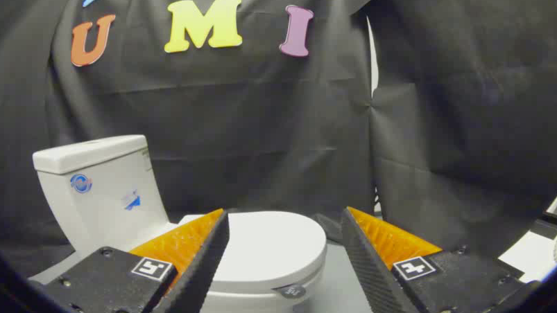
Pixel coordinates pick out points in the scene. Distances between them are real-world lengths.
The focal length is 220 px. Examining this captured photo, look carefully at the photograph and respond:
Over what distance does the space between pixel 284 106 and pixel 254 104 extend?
0.147m

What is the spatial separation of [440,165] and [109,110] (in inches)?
58.27

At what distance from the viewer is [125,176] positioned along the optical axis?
0.490m

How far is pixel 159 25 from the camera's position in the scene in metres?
0.796

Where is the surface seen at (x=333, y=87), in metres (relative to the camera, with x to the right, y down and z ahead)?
(0.267, -0.381, 1.017)

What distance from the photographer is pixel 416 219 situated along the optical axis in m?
0.726

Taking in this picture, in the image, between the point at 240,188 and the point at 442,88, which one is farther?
the point at 240,188

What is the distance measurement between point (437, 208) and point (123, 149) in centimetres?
100.5

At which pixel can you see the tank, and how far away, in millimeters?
(105,188), 400 millimeters

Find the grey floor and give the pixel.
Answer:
(336, 309)

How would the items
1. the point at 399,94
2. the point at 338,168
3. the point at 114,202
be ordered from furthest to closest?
the point at 338,168 → the point at 399,94 → the point at 114,202

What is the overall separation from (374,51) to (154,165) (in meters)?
1.292

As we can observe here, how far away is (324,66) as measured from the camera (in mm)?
993

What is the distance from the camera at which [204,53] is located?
908 mm

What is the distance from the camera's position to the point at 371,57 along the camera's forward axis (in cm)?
87.9

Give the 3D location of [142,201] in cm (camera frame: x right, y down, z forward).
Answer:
(-39.1, 16.6, 54.8)

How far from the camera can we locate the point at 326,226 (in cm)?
119.9

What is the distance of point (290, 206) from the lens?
120.4 centimetres

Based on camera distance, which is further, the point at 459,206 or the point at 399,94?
the point at 399,94
